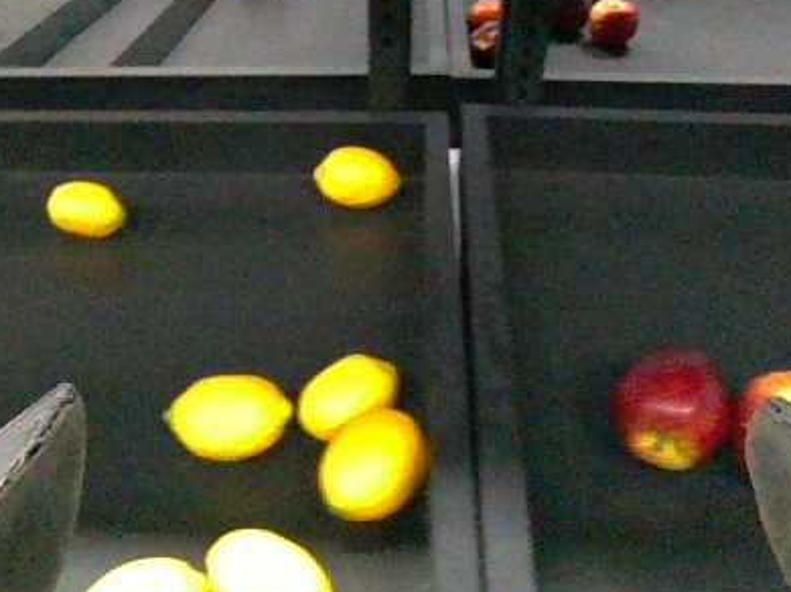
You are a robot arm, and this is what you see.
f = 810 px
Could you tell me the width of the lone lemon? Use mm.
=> 84 millimeters
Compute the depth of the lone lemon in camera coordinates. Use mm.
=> 844 millimeters
